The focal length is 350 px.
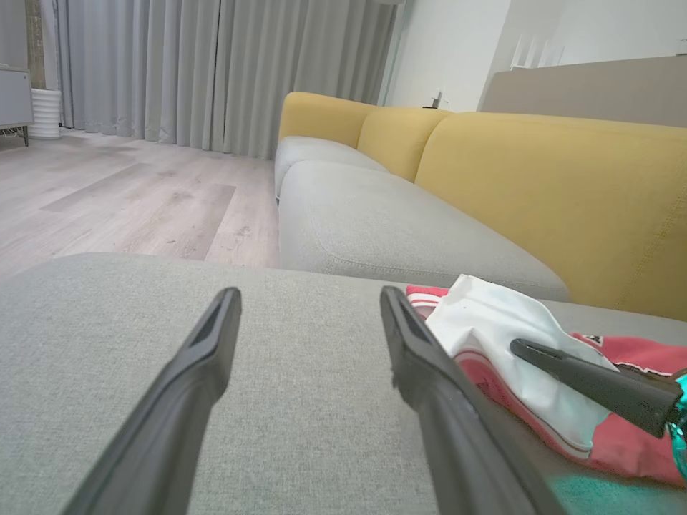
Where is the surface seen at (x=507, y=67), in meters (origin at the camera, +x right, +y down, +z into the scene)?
(0.784, -0.915, 1.769)

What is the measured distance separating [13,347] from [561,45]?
2222 millimetres

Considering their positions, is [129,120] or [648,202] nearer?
[648,202]

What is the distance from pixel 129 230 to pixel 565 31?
2129 mm

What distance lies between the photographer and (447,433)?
6.8cm

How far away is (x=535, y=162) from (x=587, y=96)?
48.8cm

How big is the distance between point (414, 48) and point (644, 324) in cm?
277.3

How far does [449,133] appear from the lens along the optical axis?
1459 mm

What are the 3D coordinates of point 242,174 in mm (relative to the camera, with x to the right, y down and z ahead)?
(-777, -641, 2649)

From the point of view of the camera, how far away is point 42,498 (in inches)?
5.60

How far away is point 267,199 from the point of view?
82.58 inches

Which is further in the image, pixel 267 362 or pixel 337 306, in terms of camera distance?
pixel 337 306

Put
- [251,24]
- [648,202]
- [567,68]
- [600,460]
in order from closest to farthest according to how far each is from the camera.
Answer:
[600,460]
[648,202]
[567,68]
[251,24]

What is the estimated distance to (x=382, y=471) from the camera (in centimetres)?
19.7

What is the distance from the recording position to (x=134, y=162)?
2294mm

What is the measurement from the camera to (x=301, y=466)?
0.619 ft

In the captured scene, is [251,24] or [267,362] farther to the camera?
[251,24]

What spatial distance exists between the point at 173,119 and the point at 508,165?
10.262 ft

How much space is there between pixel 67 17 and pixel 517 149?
367.6cm

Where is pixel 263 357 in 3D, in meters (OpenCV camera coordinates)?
(-0.062, 0.078, 0.263)

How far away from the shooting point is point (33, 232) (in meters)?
1.11

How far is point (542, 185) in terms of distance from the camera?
932 millimetres

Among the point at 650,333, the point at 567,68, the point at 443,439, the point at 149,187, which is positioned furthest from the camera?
the point at 149,187
